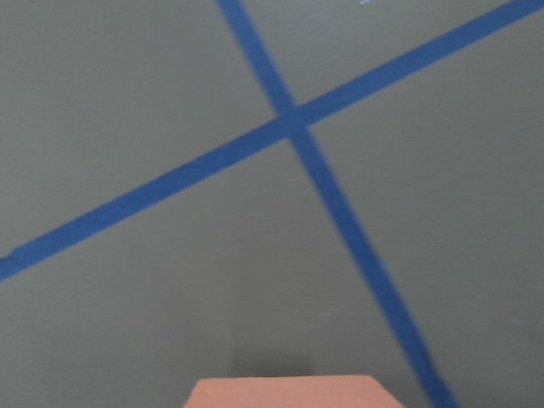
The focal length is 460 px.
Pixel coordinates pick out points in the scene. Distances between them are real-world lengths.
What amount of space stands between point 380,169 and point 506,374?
3.73 inches

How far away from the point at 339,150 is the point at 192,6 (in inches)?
3.60

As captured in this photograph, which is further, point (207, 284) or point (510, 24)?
point (510, 24)

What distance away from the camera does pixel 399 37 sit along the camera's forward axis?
20.4 cm

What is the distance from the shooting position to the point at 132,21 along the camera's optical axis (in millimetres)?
202

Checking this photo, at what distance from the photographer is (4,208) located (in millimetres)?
188

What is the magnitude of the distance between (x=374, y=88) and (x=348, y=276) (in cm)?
8.1

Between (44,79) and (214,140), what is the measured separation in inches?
3.13

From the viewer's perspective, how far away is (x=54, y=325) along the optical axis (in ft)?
0.597

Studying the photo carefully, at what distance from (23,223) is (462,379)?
18.8cm

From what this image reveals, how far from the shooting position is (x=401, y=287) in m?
0.188

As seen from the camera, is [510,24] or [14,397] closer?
[14,397]

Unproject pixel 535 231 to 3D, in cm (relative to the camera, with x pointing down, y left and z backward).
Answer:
(1.1, -10.8, -19.3)

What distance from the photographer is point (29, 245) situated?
7.34 inches

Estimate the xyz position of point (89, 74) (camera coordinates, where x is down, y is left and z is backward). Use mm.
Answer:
(-56, 79, -198)

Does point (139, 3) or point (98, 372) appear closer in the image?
point (98, 372)

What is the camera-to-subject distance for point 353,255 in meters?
0.189

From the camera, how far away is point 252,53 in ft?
0.661

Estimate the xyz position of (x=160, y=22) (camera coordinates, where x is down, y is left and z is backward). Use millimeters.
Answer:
(-80, 49, -203)

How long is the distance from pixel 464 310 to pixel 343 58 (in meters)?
0.117

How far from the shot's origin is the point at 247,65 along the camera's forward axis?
0.200 metres
